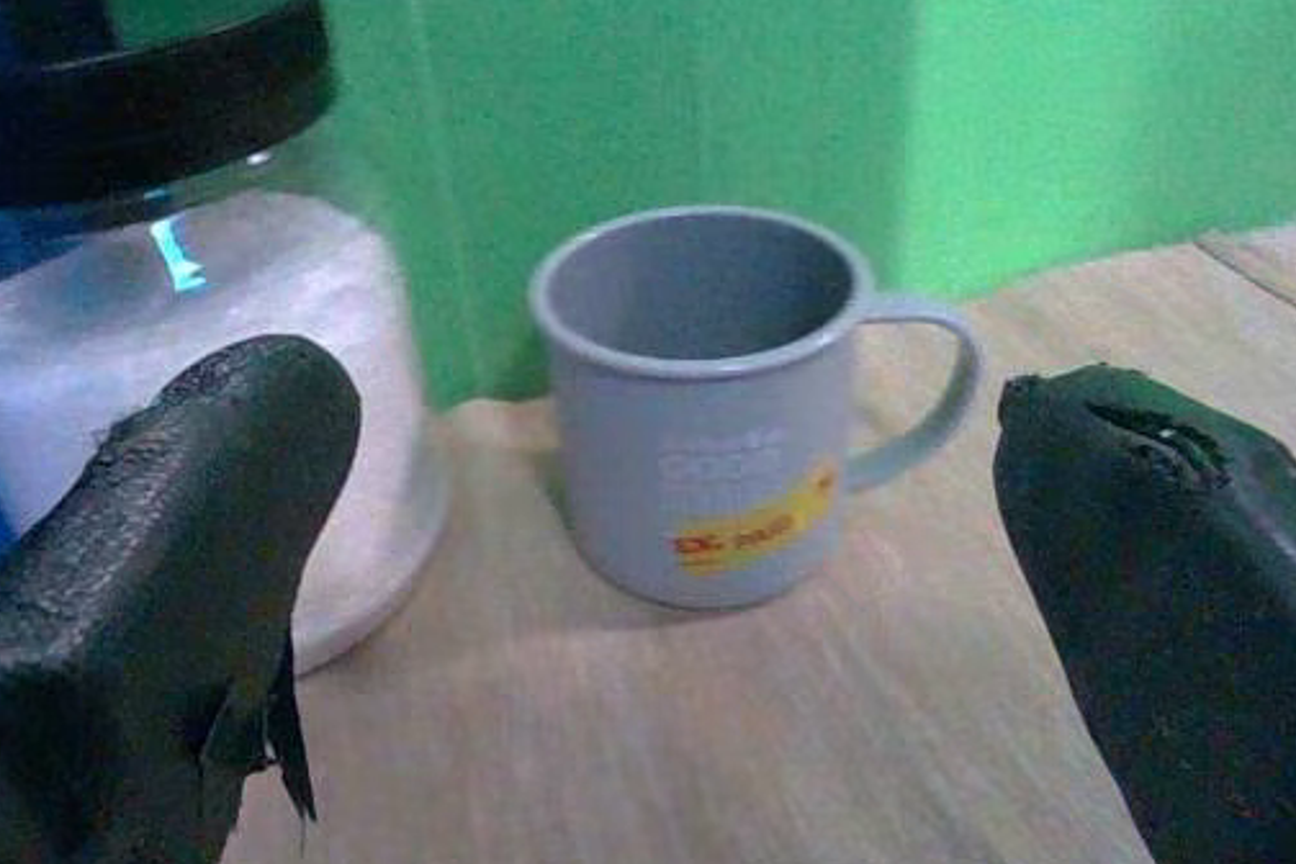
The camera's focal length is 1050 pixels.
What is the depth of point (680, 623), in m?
0.273
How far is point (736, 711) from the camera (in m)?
0.250
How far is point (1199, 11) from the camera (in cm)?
35.4
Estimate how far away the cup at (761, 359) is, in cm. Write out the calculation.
Physical size ≈ 10.1 cm
Edge pixels: (734, 206), (800, 578)
Apparent size = √((800 − 734)² + (578 − 206)²) = 378 px
Distance from the camera = focal length × physical size ÷ apparent size = 1050 × 10.1 ÷ 378 = 28.1 cm
